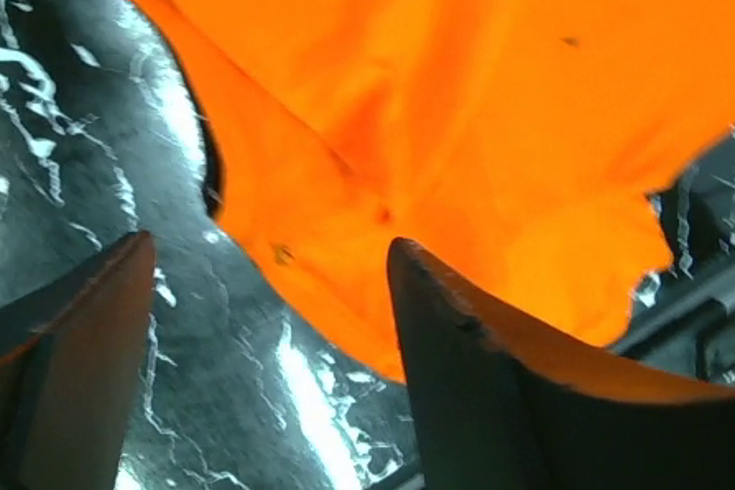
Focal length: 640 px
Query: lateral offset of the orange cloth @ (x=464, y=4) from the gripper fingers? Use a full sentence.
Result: The lateral move that lines the hand up with the orange cloth @ (x=464, y=4) is 8.7 cm right.
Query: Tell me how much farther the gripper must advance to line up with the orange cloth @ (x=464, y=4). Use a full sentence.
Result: The forward distance from the fingertips along the gripper's axis to the orange cloth @ (x=464, y=4) is 16.8 cm.
